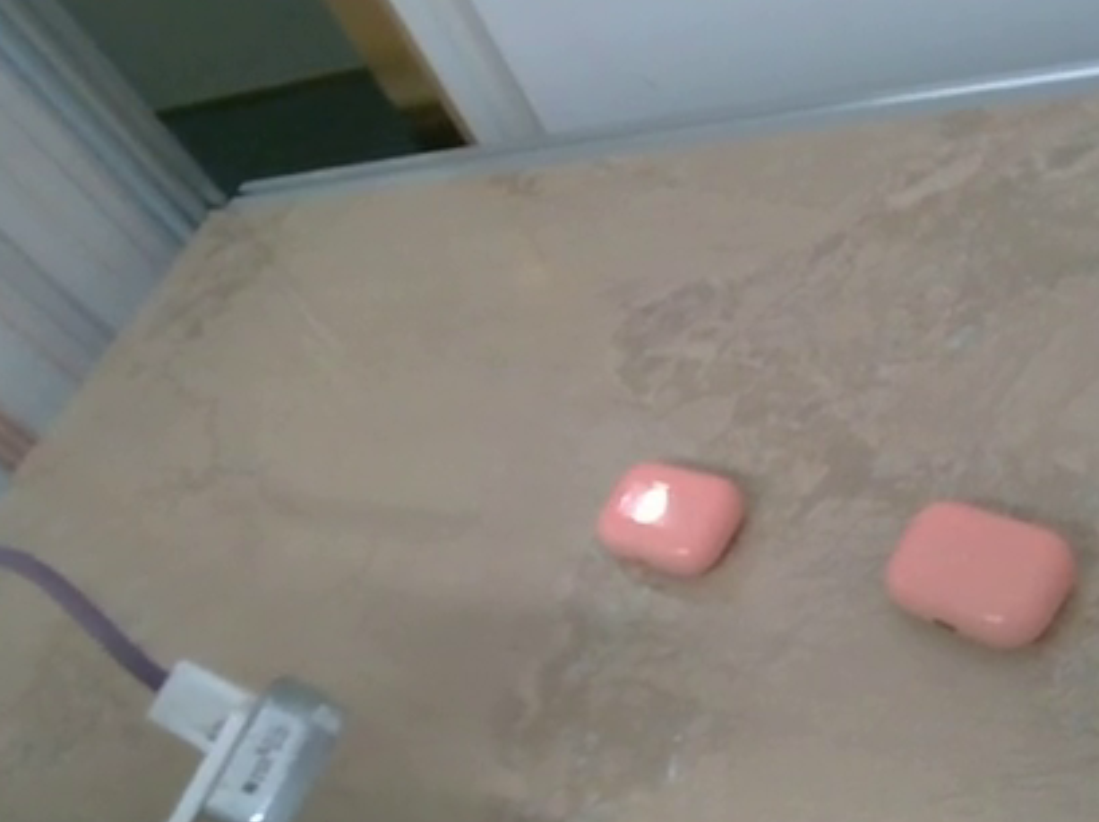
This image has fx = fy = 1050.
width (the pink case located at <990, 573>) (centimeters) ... 5.8
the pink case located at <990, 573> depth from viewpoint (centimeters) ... 35.4
